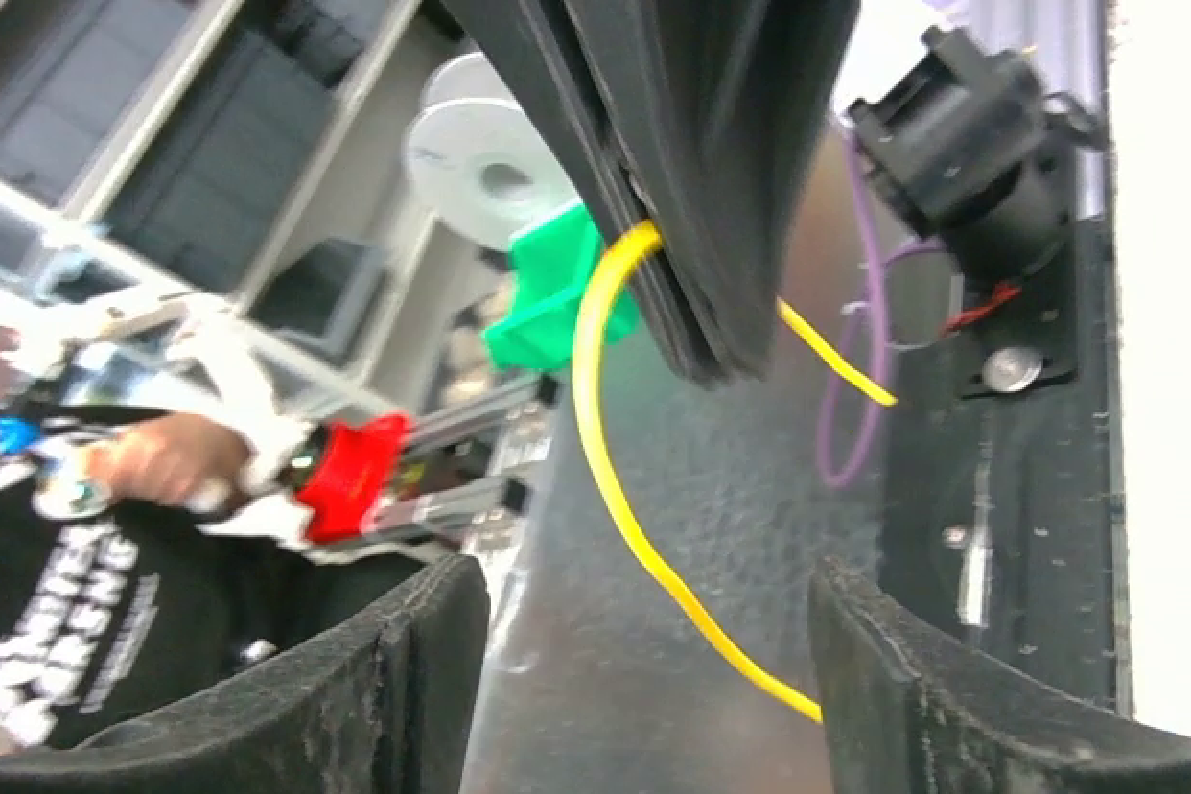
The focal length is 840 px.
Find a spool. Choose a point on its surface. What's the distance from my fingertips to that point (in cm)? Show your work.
Where the fingertips would meet: pixel (644, 571), depth ≈ 14.9 cm
Spool: pixel (480, 162), depth ≈ 79.0 cm
Ahead = object depth - fingertip depth = 79.0 - 14.9 = 64.1 cm
Right of the fingertips ≈ -17.9 cm
Down from the fingertips ≈ -30.8 cm
Total distance = √(ahead² + right² + down²) = √(64.1² + (-17.9)² + (-30.8)²) = 73.3 cm
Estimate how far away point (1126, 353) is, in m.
0.425
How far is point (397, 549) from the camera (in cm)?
98.2
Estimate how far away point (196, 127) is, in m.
1.792
